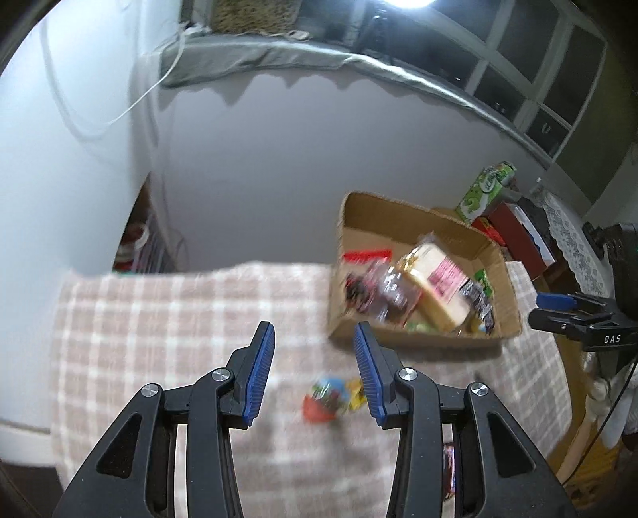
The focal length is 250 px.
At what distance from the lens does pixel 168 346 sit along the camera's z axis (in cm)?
19.8

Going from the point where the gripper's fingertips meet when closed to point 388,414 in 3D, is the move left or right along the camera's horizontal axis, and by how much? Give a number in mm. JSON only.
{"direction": "right", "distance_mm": 24}

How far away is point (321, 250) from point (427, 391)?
2.955ft

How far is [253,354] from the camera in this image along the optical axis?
90 mm

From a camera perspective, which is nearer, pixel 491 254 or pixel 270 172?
pixel 491 254

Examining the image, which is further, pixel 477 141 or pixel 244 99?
pixel 477 141

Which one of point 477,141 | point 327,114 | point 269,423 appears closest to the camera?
point 269,423

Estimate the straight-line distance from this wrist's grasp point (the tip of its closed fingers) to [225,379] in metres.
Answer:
0.065

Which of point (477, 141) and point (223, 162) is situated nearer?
point (223, 162)

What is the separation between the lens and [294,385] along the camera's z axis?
0.208m

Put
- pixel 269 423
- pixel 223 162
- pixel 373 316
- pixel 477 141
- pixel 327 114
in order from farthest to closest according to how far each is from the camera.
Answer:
1. pixel 477 141
2. pixel 223 162
3. pixel 327 114
4. pixel 373 316
5. pixel 269 423

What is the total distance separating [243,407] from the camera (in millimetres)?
66

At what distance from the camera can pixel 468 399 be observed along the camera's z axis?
0.201ft

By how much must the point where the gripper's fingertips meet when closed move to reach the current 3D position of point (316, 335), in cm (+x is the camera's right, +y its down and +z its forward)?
(0.2, 3.7, 11.1)

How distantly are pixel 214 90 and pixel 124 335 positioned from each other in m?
0.502

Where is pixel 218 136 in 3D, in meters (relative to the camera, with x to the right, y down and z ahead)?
(-0.232, -0.310, 0.502)

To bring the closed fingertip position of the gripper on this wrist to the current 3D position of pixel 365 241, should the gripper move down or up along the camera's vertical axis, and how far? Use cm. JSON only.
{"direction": "up", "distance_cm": 6.5}

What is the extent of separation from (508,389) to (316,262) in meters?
0.848

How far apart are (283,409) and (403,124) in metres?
0.682

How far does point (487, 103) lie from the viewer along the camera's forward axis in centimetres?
113.9

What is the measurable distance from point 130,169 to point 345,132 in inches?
20.80

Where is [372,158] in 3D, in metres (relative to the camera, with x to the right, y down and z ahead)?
(0.165, -0.303, 0.641)

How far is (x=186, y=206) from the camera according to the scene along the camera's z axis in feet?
2.139

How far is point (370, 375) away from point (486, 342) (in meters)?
0.231

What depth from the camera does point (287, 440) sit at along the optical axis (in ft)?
0.579

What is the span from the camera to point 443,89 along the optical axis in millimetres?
470

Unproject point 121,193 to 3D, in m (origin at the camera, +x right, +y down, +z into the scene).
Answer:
(-0.400, -0.146, 0.374)
